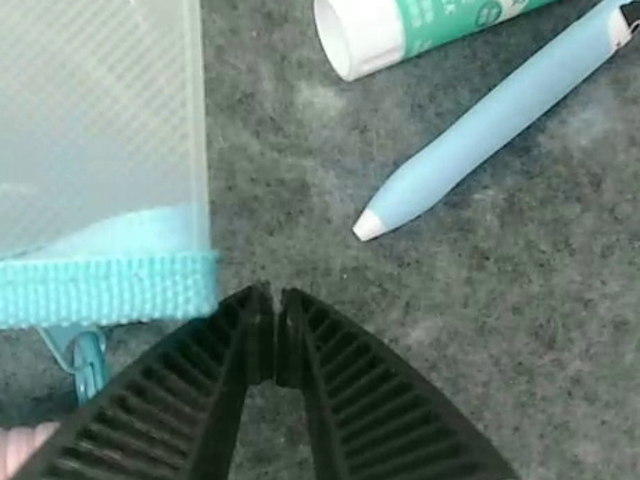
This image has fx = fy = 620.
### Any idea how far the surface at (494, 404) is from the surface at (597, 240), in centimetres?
4.6

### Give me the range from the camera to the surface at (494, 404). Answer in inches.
5.8

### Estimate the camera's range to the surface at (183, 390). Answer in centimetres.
10.1

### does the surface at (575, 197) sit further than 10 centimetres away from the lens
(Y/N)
Y.

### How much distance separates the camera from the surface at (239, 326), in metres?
0.120

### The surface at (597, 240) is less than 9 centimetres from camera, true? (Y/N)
N.

